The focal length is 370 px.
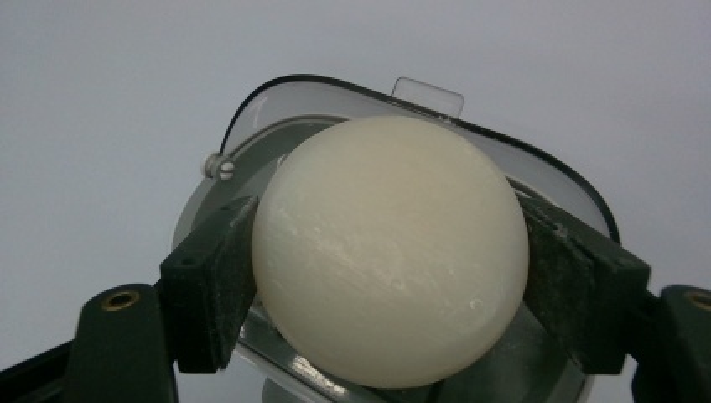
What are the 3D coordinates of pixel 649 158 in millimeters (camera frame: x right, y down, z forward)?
(122, -18, 149)

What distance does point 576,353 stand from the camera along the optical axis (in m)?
0.07

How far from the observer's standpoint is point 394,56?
19.2 centimetres

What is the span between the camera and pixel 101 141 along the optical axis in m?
0.21

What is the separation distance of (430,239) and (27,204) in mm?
236

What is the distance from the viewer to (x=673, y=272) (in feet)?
0.44

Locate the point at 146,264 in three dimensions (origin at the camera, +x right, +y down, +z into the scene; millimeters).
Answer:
(-100, 30, 174)

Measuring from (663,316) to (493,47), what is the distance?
0.513 feet

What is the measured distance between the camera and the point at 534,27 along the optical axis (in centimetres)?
18.3

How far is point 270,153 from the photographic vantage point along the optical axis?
0.435ft

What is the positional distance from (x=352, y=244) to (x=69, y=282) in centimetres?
17.5

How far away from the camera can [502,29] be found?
18.6 centimetres

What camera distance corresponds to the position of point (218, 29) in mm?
225

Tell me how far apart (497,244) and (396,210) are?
24mm

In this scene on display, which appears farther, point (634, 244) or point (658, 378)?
point (634, 244)

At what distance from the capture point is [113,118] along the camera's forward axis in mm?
215

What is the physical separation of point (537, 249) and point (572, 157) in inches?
3.63

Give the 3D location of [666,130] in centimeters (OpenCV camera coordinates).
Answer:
(13.2, -3.1, 15.2)

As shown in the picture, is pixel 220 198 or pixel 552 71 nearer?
pixel 220 198

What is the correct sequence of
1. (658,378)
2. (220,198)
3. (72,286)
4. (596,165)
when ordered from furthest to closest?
(72,286) → (596,165) → (220,198) → (658,378)

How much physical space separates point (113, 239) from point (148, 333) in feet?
0.51

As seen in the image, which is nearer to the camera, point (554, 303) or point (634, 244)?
point (554, 303)

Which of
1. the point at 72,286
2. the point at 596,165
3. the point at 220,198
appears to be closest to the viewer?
the point at 220,198
